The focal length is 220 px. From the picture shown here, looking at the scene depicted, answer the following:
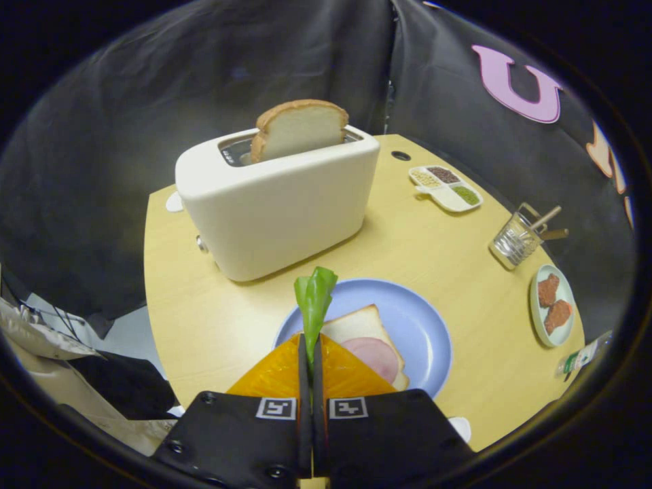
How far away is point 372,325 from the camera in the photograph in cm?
22.3

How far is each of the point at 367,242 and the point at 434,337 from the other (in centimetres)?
18.3

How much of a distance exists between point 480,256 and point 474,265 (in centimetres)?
3.4

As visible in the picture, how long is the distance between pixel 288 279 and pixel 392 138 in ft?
2.096

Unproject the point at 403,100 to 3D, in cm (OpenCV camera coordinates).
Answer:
(28.7, -60.2, 60.8)

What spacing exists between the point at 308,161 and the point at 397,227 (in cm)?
23.4

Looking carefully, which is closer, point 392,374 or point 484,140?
point 392,374

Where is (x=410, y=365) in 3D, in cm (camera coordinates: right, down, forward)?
(9.8, 15.5, 20.4)

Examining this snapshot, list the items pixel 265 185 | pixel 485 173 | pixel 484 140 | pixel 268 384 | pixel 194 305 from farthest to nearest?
pixel 485 173 > pixel 484 140 > pixel 194 305 > pixel 265 185 > pixel 268 384

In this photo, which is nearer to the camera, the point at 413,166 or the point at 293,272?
the point at 293,272

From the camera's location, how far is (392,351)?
20.3 centimetres

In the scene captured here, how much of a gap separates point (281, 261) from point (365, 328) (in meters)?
0.132

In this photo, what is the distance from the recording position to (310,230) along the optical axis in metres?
0.247

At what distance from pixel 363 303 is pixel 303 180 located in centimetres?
16.8

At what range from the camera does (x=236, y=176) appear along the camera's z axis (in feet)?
0.488

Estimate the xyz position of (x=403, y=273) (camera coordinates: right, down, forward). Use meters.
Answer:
(0.111, 0.046, 0.301)

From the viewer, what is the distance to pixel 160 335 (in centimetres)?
21.0

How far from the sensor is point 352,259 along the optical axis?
1.020 feet

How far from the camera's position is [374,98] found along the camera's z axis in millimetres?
620

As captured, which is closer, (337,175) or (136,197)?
(337,175)

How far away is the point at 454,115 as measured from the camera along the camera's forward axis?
0.502 metres

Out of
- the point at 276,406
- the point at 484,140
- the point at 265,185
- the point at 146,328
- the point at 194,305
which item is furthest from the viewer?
the point at 146,328

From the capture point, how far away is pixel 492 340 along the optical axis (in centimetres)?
23.1
